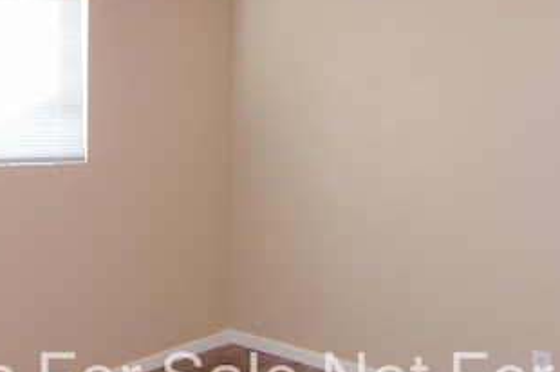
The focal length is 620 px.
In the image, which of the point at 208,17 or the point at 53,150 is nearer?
the point at 53,150

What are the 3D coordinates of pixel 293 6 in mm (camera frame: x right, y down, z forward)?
(82, -1120, 3781)

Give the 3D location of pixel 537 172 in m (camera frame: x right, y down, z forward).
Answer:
(1.19, -0.07, 2.98)

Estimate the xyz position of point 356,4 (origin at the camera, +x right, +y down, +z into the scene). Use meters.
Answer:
(0.44, -1.04, 3.50)

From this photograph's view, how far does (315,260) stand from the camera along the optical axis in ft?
12.5

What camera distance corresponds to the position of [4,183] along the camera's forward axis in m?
2.92

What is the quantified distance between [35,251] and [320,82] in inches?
73.2

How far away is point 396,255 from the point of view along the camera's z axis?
3459mm

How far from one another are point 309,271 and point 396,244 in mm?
632

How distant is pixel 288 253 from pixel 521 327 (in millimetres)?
1402

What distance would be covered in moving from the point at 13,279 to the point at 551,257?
255 centimetres

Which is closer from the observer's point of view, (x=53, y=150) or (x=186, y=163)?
(x=53, y=150)

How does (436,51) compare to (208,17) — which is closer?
(436,51)

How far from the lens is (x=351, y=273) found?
3.65m

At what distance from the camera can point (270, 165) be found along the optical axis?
3.98 meters

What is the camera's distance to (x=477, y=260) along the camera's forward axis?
3.19 m

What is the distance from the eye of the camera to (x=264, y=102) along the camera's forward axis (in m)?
3.97

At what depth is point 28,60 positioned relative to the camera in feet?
9.89

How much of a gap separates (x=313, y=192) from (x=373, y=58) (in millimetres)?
874

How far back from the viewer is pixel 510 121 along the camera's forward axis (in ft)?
9.97

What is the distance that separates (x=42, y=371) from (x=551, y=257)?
2527 mm
